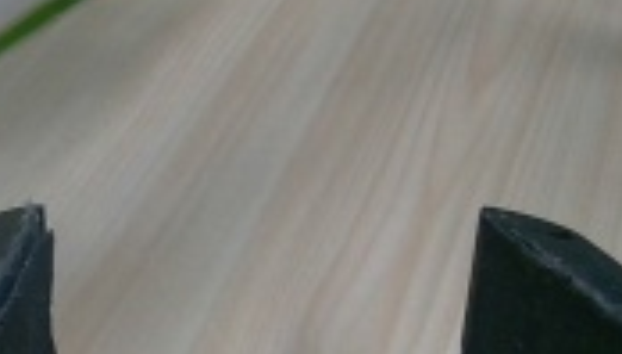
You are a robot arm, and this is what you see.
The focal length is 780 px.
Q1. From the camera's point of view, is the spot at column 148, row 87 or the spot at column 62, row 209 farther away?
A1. The spot at column 148, row 87.

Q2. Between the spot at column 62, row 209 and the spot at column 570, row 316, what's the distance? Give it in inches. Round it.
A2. About 5 inches.

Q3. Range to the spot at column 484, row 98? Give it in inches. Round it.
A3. About 9 inches.

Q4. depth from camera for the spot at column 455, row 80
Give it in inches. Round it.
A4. About 10 inches.

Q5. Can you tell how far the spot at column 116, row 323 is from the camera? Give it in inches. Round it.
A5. About 7 inches.

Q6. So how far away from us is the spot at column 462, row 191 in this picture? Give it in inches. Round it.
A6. About 8 inches.

